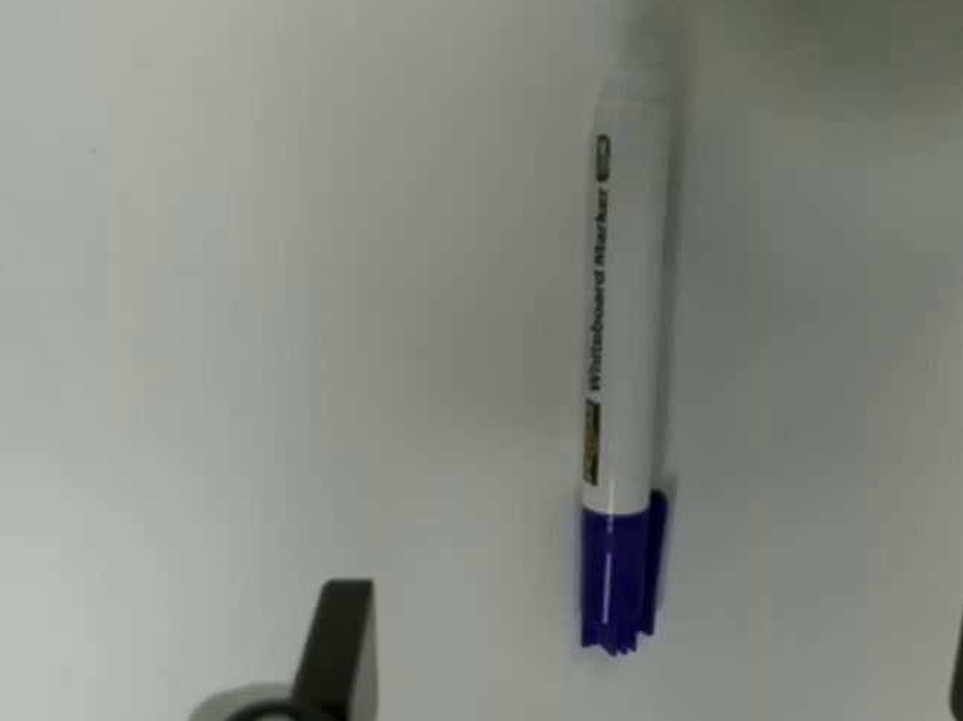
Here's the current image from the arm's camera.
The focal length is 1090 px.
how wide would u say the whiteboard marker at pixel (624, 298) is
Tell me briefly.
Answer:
The breadth of the whiteboard marker at pixel (624, 298) is about 1.6 centimetres.
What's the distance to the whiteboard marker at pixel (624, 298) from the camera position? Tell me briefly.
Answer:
The camera is separated from the whiteboard marker at pixel (624, 298) by 23.2 centimetres.
